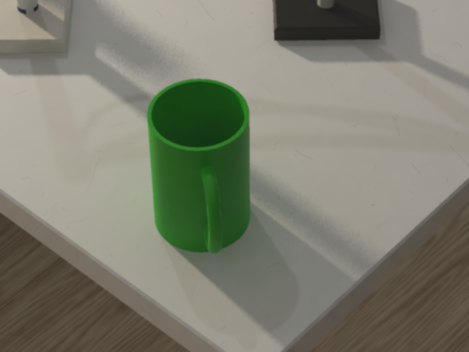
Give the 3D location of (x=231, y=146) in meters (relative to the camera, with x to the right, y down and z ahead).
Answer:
(-0.002, -0.021, 1.081)

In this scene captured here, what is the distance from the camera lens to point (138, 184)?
1199mm

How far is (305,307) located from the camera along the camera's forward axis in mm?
1115

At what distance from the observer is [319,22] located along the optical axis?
1304 millimetres

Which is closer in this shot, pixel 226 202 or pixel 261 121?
pixel 226 202

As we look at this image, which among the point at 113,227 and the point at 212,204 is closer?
the point at 212,204

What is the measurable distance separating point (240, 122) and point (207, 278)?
11.6 centimetres

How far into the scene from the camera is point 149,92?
4.166 feet

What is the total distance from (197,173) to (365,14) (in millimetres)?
293

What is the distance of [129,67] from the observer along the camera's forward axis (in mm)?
1291

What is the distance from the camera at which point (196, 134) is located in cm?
115.9

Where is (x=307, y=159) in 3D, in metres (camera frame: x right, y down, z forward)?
(0.057, -0.013, 1.216)

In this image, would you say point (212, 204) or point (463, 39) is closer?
point (212, 204)

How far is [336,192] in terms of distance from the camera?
1191 mm

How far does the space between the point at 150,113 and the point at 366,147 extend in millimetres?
208

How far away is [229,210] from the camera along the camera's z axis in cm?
112.7

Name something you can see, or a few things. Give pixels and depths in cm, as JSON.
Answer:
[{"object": "mug", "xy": [200, 173], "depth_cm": 108.9}]

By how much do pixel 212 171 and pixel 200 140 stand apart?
0.09 meters
